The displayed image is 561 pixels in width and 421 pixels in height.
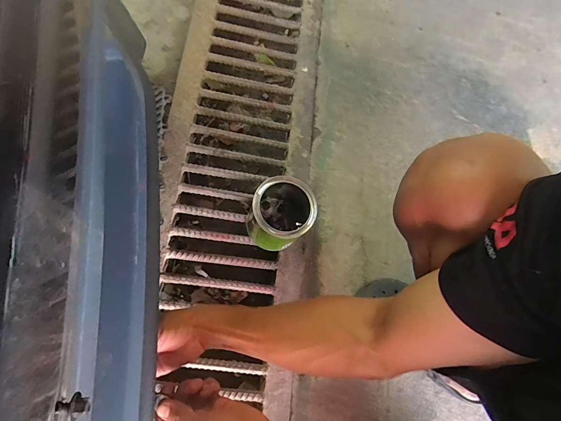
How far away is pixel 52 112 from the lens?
0.588 feet

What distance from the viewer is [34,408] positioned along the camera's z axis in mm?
145

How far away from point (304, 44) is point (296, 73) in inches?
4.35

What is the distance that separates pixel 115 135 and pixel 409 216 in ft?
1.192

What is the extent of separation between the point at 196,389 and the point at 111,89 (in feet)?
1.317

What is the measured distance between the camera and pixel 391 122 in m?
0.767

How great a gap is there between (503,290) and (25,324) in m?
0.291

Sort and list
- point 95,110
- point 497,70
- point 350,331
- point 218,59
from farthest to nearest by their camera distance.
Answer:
point 497,70 → point 218,59 → point 95,110 → point 350,331

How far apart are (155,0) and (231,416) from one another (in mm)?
916

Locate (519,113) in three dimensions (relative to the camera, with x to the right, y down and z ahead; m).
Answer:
(0.600, -0.245, 0.820)

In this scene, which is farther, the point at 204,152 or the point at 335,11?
the point at 335,11

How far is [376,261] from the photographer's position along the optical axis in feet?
2.171

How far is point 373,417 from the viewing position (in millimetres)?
578

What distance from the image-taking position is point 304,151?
743mm

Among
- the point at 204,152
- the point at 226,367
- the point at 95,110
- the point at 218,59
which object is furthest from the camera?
the point at 218,59

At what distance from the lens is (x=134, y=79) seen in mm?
470

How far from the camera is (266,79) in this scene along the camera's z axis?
0.930 m

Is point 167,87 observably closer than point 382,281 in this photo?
No

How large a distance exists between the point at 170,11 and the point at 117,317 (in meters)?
0.767

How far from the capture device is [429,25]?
887mm

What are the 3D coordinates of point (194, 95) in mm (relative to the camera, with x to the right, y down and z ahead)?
(-192, -256, 729)

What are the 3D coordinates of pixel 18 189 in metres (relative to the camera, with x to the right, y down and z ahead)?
(-0.119, -0.009, 0.148)

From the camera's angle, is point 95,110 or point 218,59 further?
point 218,59
